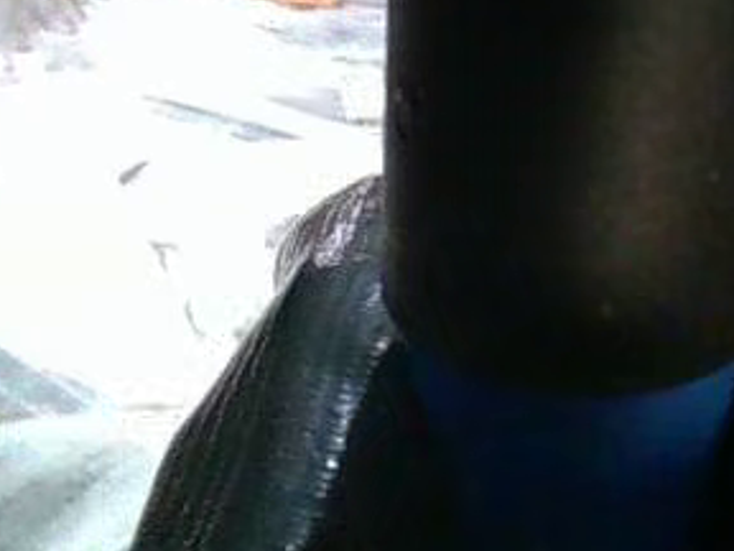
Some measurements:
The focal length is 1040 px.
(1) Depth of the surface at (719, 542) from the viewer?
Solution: 6.7 cm
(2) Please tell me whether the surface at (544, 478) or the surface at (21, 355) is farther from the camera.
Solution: the surface at (21, 355)
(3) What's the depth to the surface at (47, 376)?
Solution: 131.3 cm
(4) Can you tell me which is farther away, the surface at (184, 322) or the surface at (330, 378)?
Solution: the surface at (184, 322)
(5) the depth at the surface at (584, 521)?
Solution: 6.4 cm
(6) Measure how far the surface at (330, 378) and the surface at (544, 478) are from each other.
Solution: 1.4 cm
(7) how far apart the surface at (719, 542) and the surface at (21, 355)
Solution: 134.9 cm
